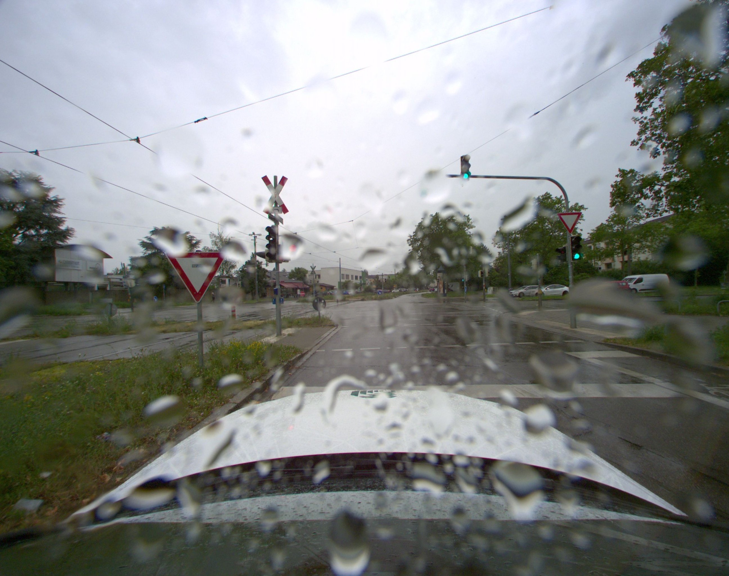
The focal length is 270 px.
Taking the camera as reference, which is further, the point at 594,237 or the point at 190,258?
the point at 594,237

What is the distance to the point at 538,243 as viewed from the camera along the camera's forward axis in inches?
1598

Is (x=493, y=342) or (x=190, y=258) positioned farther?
(x=493, y=342)

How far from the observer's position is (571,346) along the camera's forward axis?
6681 mm

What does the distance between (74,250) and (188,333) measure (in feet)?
166

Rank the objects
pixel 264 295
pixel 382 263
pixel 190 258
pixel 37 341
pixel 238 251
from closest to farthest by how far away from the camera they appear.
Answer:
pixel 190 258 → pixel 37 341 → pixel 382 263 → pixel 238 251 → pixel 264 295

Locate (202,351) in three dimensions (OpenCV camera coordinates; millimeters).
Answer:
(-3692, 1425, 6020)

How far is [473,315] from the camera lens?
1444cm

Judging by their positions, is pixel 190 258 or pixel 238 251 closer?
pixel 190 258

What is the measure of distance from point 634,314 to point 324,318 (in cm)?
1309

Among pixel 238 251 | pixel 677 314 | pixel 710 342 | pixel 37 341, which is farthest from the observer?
pixel 238 251

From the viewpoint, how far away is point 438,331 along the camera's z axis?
923 cm

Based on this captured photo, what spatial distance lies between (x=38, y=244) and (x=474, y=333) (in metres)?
54.0

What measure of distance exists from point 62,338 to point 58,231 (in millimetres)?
42645

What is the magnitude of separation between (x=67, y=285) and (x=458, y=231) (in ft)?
207

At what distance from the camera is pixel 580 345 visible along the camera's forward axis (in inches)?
267

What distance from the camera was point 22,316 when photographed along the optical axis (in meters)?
22.3

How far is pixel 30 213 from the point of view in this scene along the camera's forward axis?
113 feet

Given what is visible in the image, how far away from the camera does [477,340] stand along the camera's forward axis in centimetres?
761

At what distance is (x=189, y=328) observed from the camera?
35.9ft

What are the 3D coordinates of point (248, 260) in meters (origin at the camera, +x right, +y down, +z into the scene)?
(-23.29, -4.86, 52.30)

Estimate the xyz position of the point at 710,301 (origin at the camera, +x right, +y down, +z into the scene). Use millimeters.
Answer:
(15470, 666, 12386)

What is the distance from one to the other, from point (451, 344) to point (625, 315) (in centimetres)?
908
